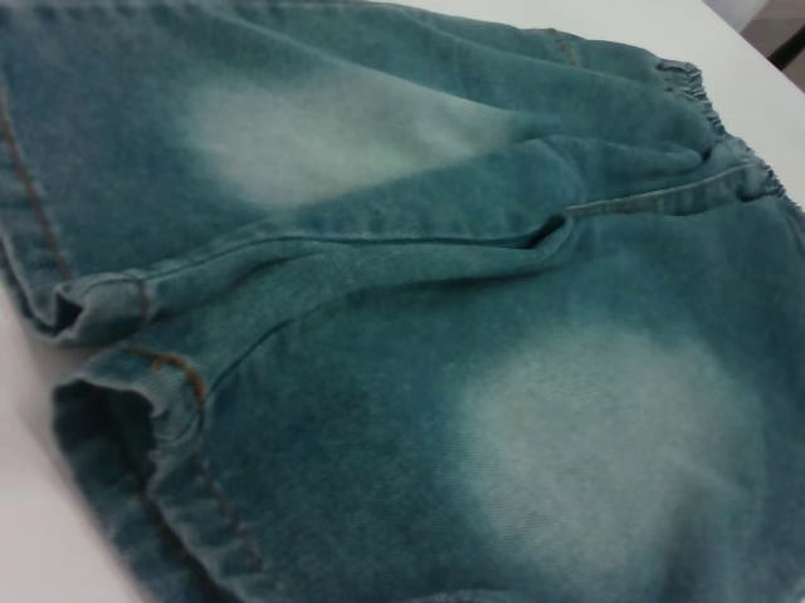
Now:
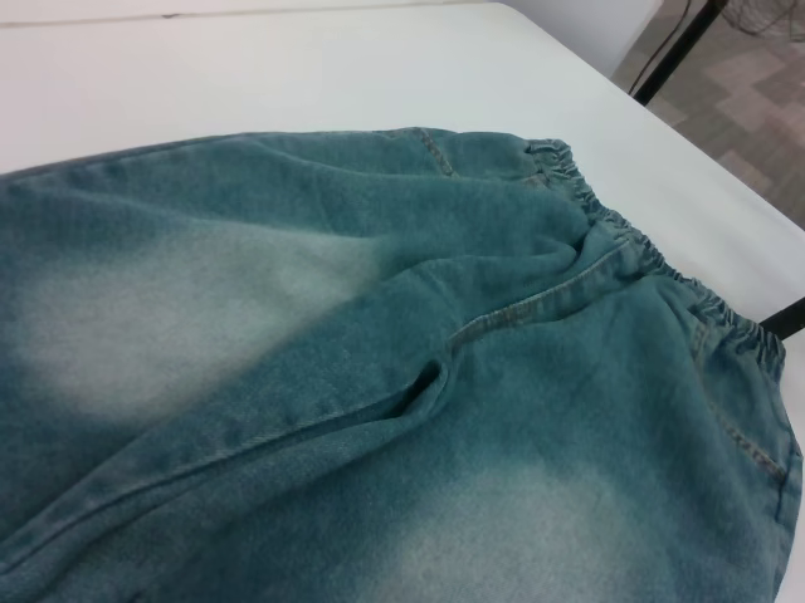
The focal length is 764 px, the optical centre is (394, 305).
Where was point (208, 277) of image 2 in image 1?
[352, 113]
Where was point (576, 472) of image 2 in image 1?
[681, 348]
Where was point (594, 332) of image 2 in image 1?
[711, 233]
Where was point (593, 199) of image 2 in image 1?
[718, 124]
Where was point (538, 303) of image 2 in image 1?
[660, 200]
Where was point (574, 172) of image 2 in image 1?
[702, 96]
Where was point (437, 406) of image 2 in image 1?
[555, 257]
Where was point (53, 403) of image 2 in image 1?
[217, 181]
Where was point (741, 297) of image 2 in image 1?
out of view
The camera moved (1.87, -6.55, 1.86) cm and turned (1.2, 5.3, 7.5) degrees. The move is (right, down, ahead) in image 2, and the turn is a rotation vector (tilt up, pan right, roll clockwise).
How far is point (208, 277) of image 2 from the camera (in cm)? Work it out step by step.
Same point in image 1: (352, 113)
Lens distortion: small
With the camera's turn undone = (352, 113) rotated by (-1.2, -5.3, -7.5) degrees = (257, 140)
Disparity in y = 140 - 277 = -137 px
Pixels from centre = 140 - 305 = -165 px
Depth = (focal length * move down - pixels from centre * move ahead) / disparity = (764 * (-6.55) - (-165) * 1.86) / (-137) = (-5004.2 - (-306.9)) / (-137) = -4697.3 / (-137) = 34.3 cm
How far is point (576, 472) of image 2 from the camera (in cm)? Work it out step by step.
Same point in image 1: (681, 348)
Lens distortion: small
With the camera's turn undone = (681, 348) rotated by (-1.2, -5.3, -7.5) degrees = (607, 330)
Disparity in y = 330 - 472 = -142 px
Pixels from centre = 330 - 305 = 25 px
Depth = (focal length * move down - pixels from centre * move ahead) / disparity = (764 * (-6.55) - 25 * 1.86) / (-142) = (-5004.2 - 46.5) / (-142) = -5050.7 / (-142) = 35.6 cm
